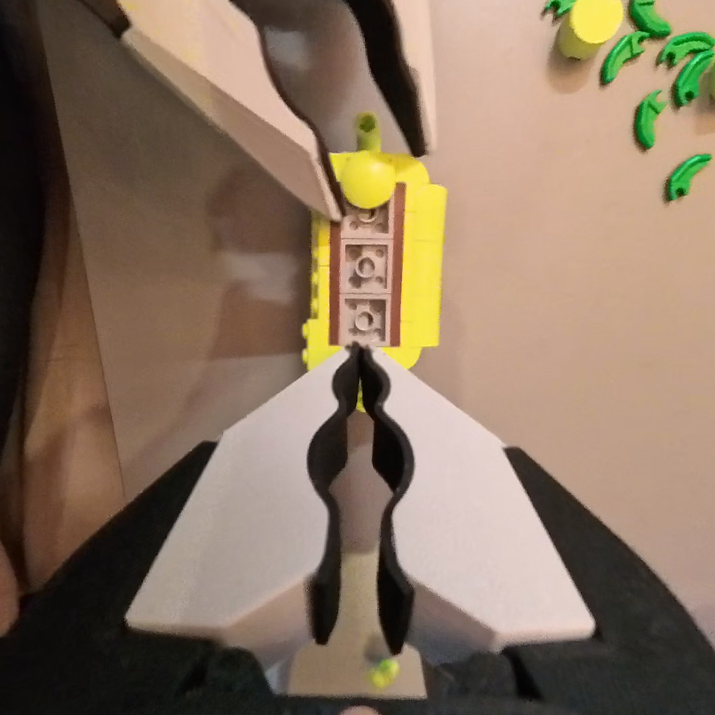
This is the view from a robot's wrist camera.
- Find the distance between pixel (597,59) and the camera.
- 18.4 cm.
- Find the distance between pixel (680,232) and the camera.
- 18.9 cm.
- Find the distance between pixel (63,287) and the camera.
- 20.6 cm.
- Find the distance between pixel (210,280) and the camera.
- 19.6 cm.
- Find the distance between pixel (429,233) and the camera.
- 15.4 cm.
- Find the distance between pixel (561,244) and the camera.
- 19.1 cm.
